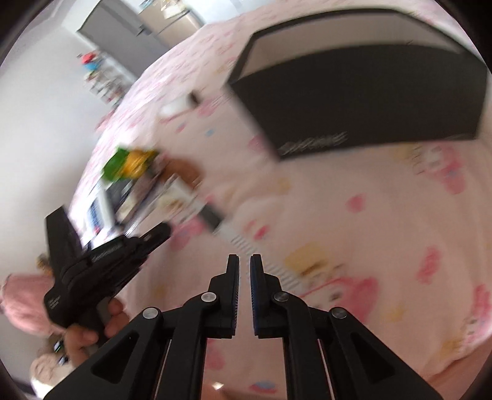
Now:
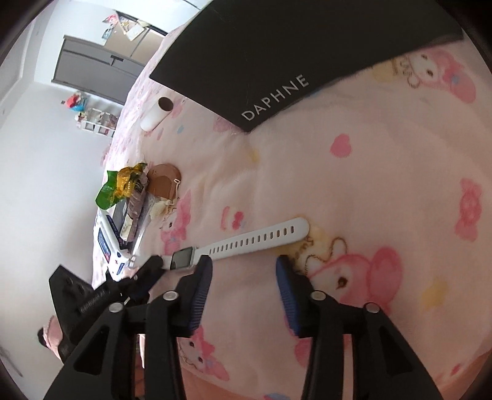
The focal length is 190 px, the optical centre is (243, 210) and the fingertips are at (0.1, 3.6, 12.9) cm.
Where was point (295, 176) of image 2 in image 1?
[317, 214]
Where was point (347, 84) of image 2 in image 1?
[371, 152]
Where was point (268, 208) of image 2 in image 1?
[289, 232]
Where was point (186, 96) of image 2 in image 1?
[241, 108]
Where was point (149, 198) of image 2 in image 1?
[158, 187]
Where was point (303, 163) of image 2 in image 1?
[325, 206]
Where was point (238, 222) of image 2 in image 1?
[261, 236]
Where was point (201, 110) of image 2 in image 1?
[236, 123]
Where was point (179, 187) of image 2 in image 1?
[198, 188]
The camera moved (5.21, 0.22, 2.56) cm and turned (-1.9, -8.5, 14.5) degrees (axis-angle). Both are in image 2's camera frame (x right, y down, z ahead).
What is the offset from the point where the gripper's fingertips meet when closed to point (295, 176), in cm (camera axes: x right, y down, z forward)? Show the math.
Match in image 1: (317, 214)
Lens distortion: small
Without the rotation = (317, 214) rotated by (1.9, 8.5, -14.5) degrees = (349, 184)
Shift in x = 349 - 295 = 54 px
Pixels from centre = 349 - 243 = 106 px
Depth = (focal length * move right - pixels from centre * move ahead) / shift = (190 * 5.21 - 106 * 2.56) / 54 = (989.9 - 271.36) / 54 = 718.54 / 54 = 13.3 cm
Right of the camera ≈ 3.8 cm
Down from the camera ≈ -2.5 cm
Offset = (right, down, depth) - fingertips = (3.8, -2.5, 13.3) - (0.1, 3.6, 12.9) = (3.7, -6.1, 0.4) cm
Between the fingers? no
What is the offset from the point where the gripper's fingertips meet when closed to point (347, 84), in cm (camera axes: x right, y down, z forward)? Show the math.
Match in image 1: (371, 152)
Lens distortion: too large to triangulate
Estimated depth ≈ 11.0 cm
Right of the camera ≈ 8.3 cm
Down from the camera ≈ -10.1 cm
Offset = (right, down, depth) - fingertips = (8.3, -10.1, 11.0) - (0.1, 3.6, 12.9) = (8.2, -13.7, -1.9) cm
Between the fingers? no
